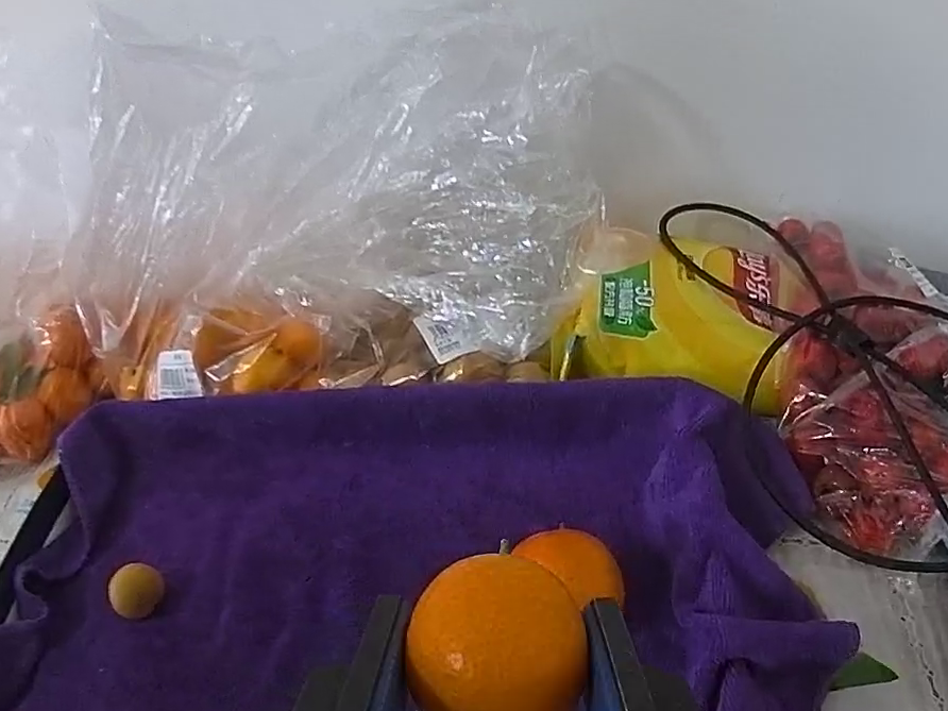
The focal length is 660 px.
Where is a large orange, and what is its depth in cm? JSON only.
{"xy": [497, 659], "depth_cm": 9.3}
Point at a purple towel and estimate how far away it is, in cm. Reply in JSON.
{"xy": [280, 511], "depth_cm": 30.3}
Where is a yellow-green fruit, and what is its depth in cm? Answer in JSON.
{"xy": [138, 588], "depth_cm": 25.4}
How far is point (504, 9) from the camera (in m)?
0.28
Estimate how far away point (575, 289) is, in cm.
30.6
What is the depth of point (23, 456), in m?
0.35
